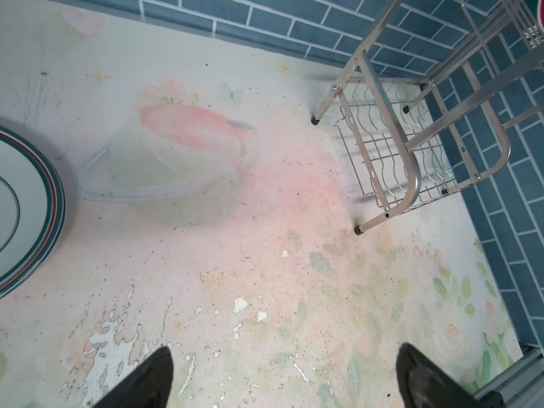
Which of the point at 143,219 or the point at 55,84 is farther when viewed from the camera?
the point at 55,84

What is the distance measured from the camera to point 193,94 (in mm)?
396

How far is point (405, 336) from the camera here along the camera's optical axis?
0.379m

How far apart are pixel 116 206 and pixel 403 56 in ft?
2.366

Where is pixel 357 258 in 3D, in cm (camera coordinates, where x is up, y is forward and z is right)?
(-9.3, 39.8, 15.5)

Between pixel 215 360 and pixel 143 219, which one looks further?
pixel 143 219

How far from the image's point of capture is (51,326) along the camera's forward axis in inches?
9.69

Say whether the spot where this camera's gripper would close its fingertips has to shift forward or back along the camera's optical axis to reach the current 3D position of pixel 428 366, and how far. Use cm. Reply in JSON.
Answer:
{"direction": "back", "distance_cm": 2.1}

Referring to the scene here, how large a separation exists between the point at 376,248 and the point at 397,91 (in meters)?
0.431

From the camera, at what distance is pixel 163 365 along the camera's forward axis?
8.4cm

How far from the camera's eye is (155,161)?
0.339 m

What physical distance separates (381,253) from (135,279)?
0.399 meters

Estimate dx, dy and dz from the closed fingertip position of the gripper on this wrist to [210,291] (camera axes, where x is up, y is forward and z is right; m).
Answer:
(-0.054, 0.213, -0.087)

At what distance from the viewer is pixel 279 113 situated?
0.446 metres

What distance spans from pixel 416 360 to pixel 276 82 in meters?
0.482

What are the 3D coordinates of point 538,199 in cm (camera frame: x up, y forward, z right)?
(1.0, 48.2, 60.1)

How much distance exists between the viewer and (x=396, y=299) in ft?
1.303

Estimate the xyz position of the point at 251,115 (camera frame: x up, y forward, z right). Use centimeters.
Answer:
(14.6, 42.1, -3.7)

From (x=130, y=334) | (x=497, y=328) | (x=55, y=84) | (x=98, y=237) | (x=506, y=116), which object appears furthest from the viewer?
(x=506, y=116)

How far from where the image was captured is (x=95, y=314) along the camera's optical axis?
10.25 inches

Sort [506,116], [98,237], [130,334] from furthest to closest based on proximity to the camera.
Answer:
[506,116] → [98,237] → [130,334]

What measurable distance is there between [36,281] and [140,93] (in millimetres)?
264

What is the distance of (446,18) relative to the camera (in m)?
0.531

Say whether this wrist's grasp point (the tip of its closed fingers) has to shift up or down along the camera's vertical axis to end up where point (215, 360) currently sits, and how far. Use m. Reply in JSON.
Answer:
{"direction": "down", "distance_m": 0.127}

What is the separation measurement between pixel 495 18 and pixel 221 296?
2.654 ft

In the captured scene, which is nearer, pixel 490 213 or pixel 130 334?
pixel 130 334

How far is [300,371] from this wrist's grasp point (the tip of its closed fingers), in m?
0.272
